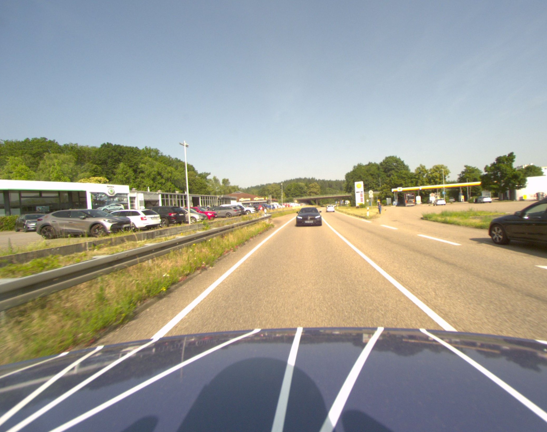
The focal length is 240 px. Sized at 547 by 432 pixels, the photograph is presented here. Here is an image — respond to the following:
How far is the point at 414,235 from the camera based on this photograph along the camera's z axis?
1165 cm

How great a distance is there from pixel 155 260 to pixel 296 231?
418 inches

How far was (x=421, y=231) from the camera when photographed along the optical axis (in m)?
12.8

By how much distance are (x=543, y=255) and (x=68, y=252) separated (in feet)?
53.4

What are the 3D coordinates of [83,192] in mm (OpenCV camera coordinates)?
(-25629, -3295, 36082)

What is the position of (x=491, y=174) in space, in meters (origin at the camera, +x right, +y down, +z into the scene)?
(44.45, -8.42, 43.40)

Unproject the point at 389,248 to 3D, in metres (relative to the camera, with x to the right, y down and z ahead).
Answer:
(4.48, 1.22, 8.64)

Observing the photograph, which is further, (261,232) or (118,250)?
(261,232)

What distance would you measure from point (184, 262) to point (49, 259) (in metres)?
6.13

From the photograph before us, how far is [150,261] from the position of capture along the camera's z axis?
5.41 m

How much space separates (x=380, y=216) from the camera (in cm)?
2742

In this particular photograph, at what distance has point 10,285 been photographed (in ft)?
11.6

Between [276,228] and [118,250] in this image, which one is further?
[276,228]

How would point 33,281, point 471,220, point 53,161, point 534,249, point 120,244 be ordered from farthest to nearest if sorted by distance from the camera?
point 53,161
point 471,220
point 120,244
point 534,249
point 33,281

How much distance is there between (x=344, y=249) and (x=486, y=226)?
9.61 metres

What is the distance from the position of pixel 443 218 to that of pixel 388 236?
1056 cm

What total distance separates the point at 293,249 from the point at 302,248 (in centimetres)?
37

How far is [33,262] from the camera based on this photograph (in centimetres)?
882

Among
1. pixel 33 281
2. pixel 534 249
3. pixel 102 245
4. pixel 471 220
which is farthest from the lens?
pixel 471 220

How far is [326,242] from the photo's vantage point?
412 inches

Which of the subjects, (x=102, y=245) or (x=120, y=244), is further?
(x=120, y=244)

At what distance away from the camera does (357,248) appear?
8.80 meters

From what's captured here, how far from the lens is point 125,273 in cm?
464
